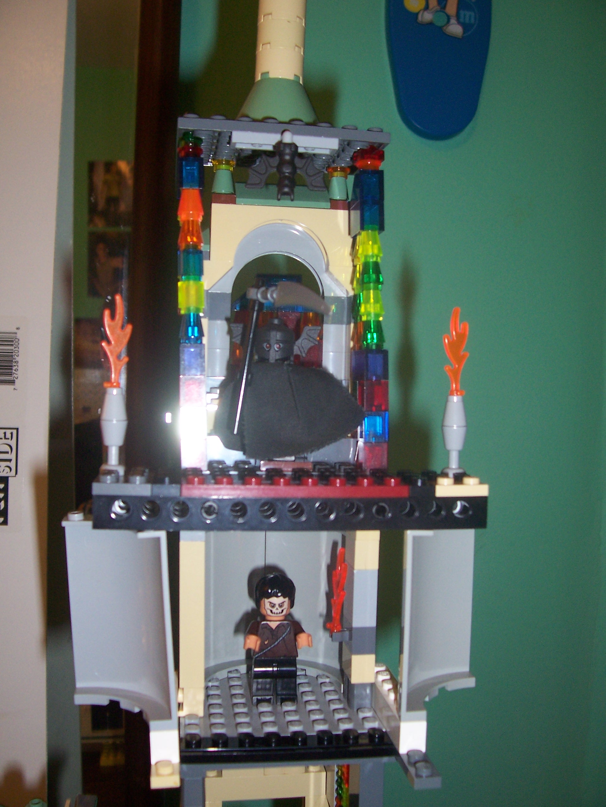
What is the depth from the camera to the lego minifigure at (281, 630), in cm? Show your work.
Opposite edges: (272, 573), (281, 702)
Actual size parallel to the image plane ≈ 4.3 cm
Size in pixels = sqrt((281 - 272)^2 + (702 - 573)^2) = 129 px
Focal length ≈ 790 px
Distance from the camera = focal length * actual size / size in pixels = 790 * 4.3 / 129 = 26.3 cm
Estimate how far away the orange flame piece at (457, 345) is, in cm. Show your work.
Opposite edges: (455, 307), (457, 395)
Actual size parallel to the image plane ≈ 2.8 cm
Size in pixels = sqrt((457 - 455)^2 + (395 - 307)^2) = 88 px
Distance from the camera = focal length * actual size / size in pixels = 790 * 2.8 / 88 = 25.1 cm
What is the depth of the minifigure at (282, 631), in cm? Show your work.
Opposite edges: (272, 573), (281, 702)
Actual size parallel to the image plane ≈ 4.3 cm
Size in pixels = sqrt((281 - 272)^2 + (702 - 573)^2) = 129 px
Distance from the camera = focal length * actual size / size in pixels = 790 * 4.3 / 129 = 26.3 cm
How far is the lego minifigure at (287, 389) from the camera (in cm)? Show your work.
Opposite edges: (258, 328), (354, 429)
Actual size parallel to the image plane ≈ 4.3 cm
Size in pixels = sqrt((354 - 258)^2 + (429 - 328)^2) = 139 px
Distance from the camera = focal length * actual size / size in pixels = 790 * 4.3 / 139 = 24.4 cm
